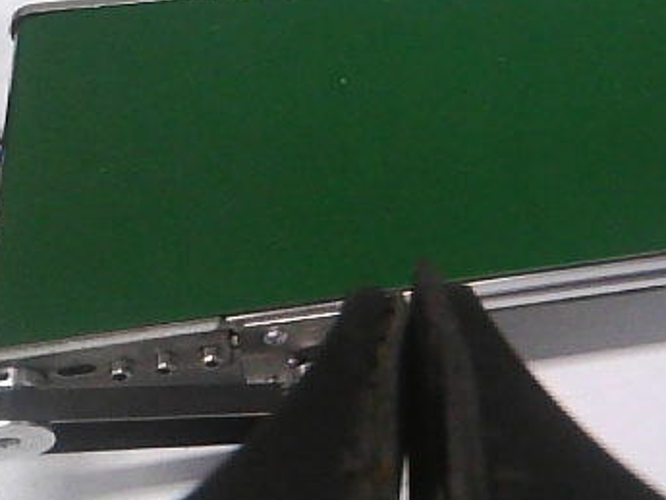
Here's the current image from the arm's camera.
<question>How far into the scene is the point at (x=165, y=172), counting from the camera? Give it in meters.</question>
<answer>0.347 m</answer>
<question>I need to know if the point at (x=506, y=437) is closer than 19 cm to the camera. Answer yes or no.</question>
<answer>Yes</answer>
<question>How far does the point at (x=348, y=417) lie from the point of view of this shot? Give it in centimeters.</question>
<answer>8.7 cm</answer>
